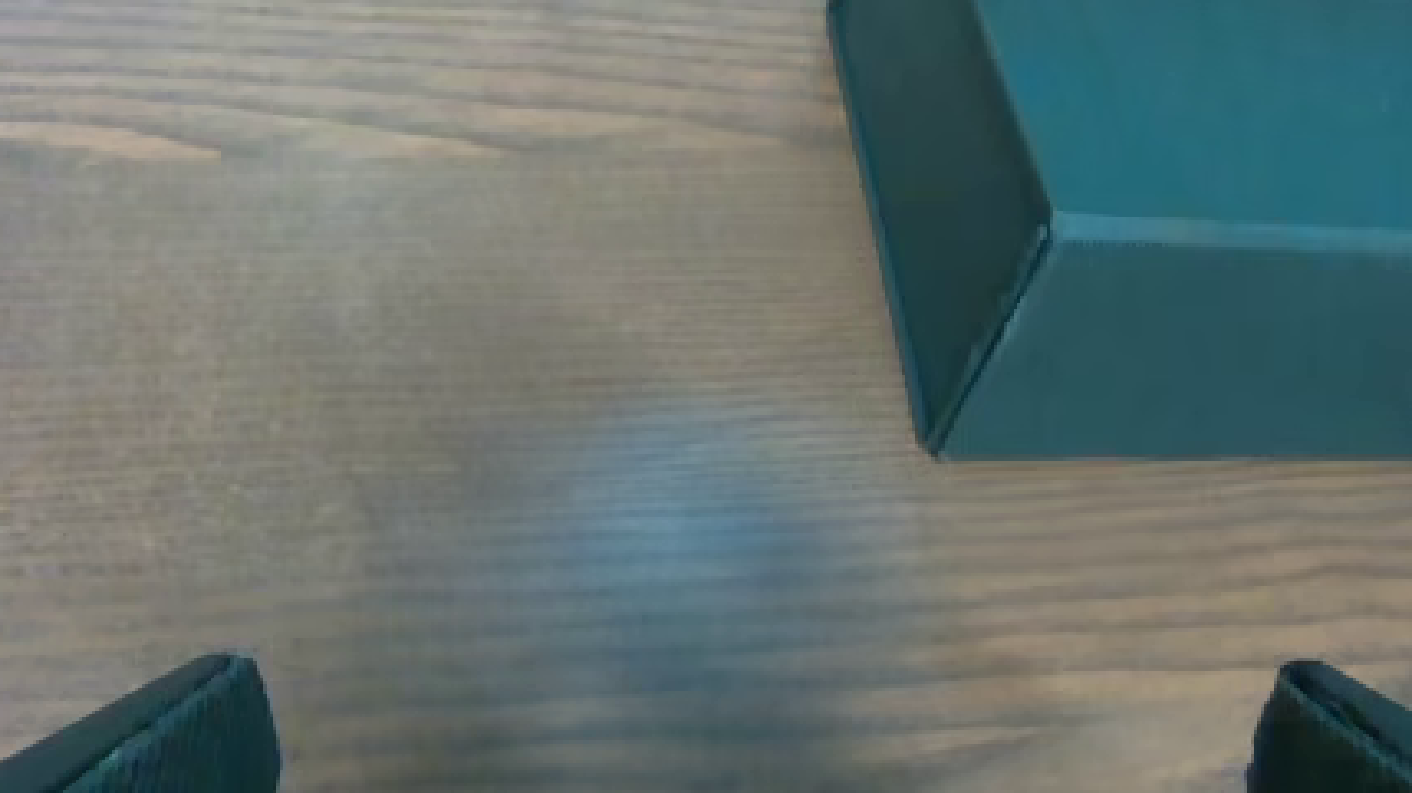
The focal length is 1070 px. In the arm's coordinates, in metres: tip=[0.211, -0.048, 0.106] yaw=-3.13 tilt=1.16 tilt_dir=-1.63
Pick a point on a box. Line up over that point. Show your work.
Box: pixel (1321, 189)
Going straight down, the gripper lands: below the image
Error right in the image ≈ 0.122 m
Error up in the image ≈ 0.128 m
Image right, in the arm's axes = (cos(yaw), sin(yaw)) = (cos(-3.13), sin(-3.13)) = (-1.000, -0.012)
Image up, in the arm's axes = (-sin(yaw), cos(yaw)) = (0.012, -1.000)
Move = error right · image right + error up · image up = 0.122 · (-1.000, -0.012) + 0.128 · (0.012, -1.000) = (-0.120, -0.129) m
New position = tip + move = (0.211, -0.048) + (-0.120, -0.129) = (0.091, -0.177) m
Length of the move = √((-0.120)² + (-0.129)²) = 0.176 m
Lined up to begin with (within 0.02 m)? 0.176 ≥ 0.02, so no
